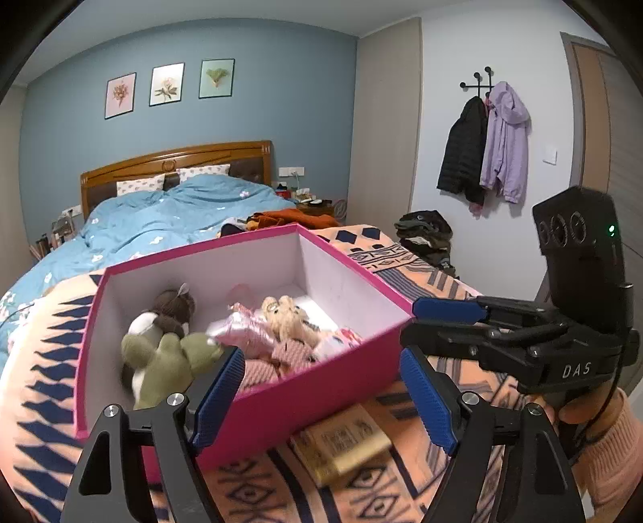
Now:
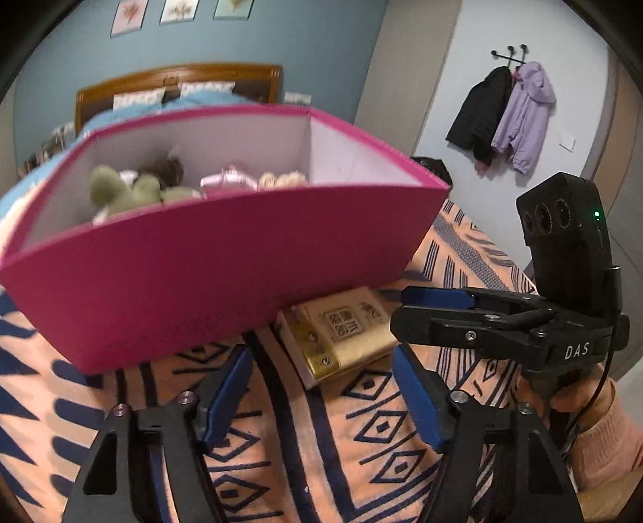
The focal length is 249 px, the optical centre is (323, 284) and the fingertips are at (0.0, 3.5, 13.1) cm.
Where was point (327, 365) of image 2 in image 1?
[329, 474]
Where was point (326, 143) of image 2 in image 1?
[316, 260]
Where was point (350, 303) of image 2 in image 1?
[346, 423]
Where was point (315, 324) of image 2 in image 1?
[319, 445]
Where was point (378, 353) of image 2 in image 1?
[370, 458]
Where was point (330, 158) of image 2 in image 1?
[322, 275]
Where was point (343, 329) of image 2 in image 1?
[341, 446]
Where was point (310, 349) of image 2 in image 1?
[316, 463]
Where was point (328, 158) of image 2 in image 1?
[320, 274]
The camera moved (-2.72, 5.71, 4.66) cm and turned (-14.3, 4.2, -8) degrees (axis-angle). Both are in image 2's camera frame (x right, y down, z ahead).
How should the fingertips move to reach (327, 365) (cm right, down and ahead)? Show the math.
Same point in image 1: (329, 474)
Lens distortion: too large to triangulate
Estimated depth ≈ 13.5 cm
Right of the camera ≈ 0.2 cm
Down from the camera ≈ 4.6 cm
From the fingertips = (right, down, depth) - fingertips = (0.2, 4.6, 13.5) - (0.0, 3.5, 13.1) = (0.2, 1.1, 0.4) cm
Between the fingers? maybe
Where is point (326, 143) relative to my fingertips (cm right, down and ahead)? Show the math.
Same point in image 1: (316, 260)
Lens distortion: too large to triangulate
Estimated depth ≈ 27.4 cm
Right of the camera ≈ 0.4 cm
Down from the camera ≈ -17.5 cm
From the fingertips = (right, down, depth) - fingertips = (0.4, -17.5, 27.4) - (0.0, 3.5, 13.1) = (0.4, -21.0, 14.3) cm
Between the fingers? no
